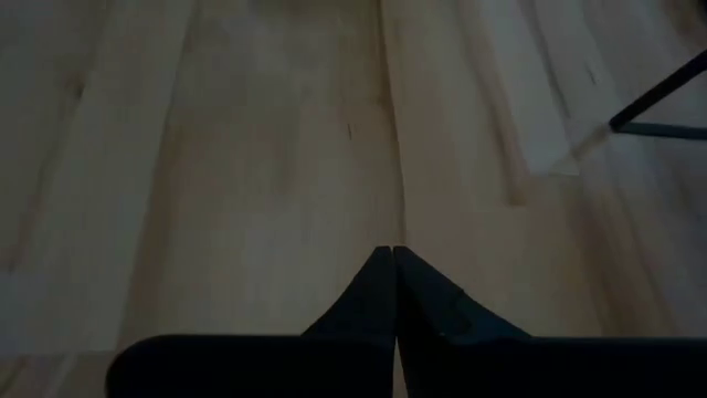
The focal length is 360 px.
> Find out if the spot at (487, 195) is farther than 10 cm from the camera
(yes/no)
Yes.
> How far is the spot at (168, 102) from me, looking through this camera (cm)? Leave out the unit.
21.5
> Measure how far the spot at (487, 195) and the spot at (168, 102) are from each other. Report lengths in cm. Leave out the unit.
20.7
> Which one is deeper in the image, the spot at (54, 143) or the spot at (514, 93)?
spot at (514, 93)
